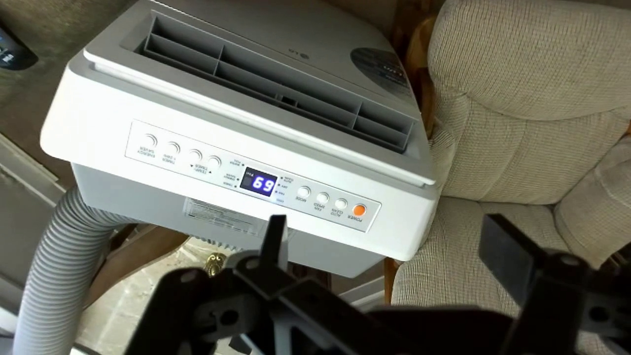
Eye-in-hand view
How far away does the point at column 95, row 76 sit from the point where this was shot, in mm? 379
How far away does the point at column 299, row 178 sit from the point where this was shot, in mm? 441
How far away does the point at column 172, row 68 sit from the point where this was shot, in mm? 408
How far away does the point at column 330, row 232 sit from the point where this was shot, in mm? 477
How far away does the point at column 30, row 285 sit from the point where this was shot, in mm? 829
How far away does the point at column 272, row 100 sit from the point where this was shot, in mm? 454
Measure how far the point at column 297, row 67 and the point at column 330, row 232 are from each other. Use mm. 230
